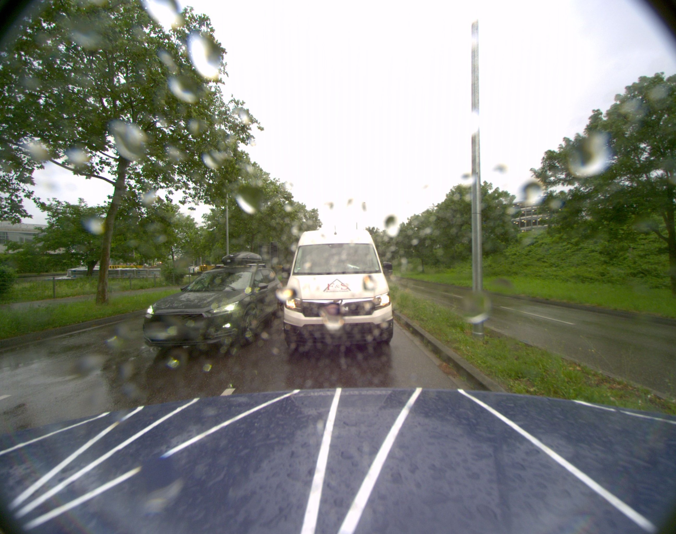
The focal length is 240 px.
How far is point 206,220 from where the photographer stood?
22.0 metres

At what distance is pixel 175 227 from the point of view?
13047 mm

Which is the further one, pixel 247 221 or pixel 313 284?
pixel 247 221

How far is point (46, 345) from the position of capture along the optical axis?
5799 mm

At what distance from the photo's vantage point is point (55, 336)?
244 inches

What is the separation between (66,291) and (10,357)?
14.4 m

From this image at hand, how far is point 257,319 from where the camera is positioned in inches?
219

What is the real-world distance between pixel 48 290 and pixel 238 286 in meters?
17.1

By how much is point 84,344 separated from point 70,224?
2574cm

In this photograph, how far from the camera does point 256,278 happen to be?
628 centimetres

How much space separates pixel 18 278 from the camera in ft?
43.3

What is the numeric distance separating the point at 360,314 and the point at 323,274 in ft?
4.59

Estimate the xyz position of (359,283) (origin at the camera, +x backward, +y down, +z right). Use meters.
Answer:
(-4.33, 0.24, 0.37)

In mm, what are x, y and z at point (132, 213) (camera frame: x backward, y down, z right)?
(-11174, -2656, -9725)

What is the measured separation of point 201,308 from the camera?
173 inches

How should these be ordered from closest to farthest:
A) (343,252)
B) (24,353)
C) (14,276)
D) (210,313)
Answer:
(210,313) → (343,252) → (24,353) → (14,276)

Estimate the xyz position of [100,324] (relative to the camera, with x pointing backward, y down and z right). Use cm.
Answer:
(-739, 169, -745)

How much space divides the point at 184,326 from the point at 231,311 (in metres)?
0.78

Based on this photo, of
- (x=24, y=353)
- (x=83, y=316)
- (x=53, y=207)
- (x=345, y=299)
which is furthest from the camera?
(x=53, y=207)

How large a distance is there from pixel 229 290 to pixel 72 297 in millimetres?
16621

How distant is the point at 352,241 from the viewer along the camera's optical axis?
5.51 m

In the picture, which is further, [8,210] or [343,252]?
[8,210]

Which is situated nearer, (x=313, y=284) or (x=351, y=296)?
(x=351, y=296)
